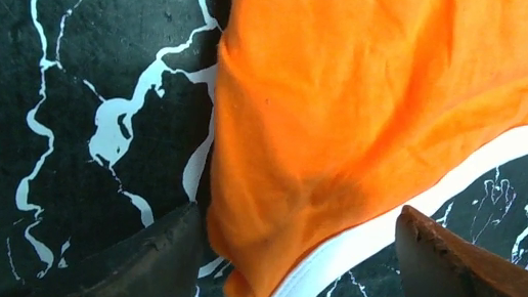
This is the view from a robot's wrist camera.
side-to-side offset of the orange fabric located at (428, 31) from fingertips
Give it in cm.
right: 4
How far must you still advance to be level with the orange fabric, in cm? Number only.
5
